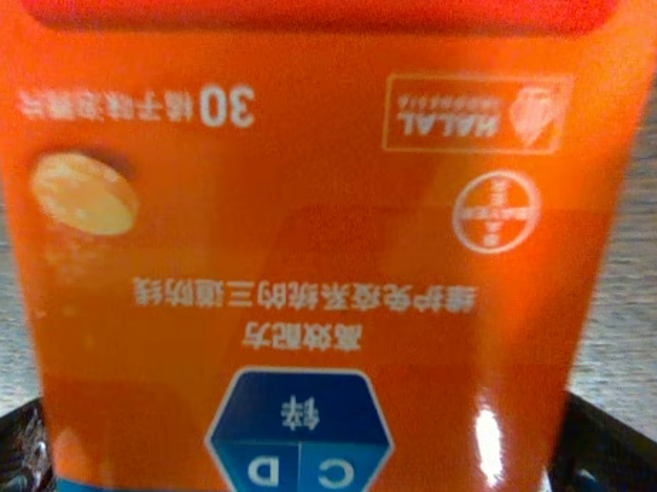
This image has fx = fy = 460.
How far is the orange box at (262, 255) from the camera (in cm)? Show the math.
Real size ≈ 6.5 cm
Edge pixels: (16, 255), (600, 255)
Size in pixels = 600 − 16 = 584 px
Depth = focal length × real size ÷ size in pixels = 460 × 6.5 ÷ 584 = 5.1 cm
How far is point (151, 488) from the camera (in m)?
0.06
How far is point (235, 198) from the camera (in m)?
0.05
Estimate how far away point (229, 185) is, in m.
0.05
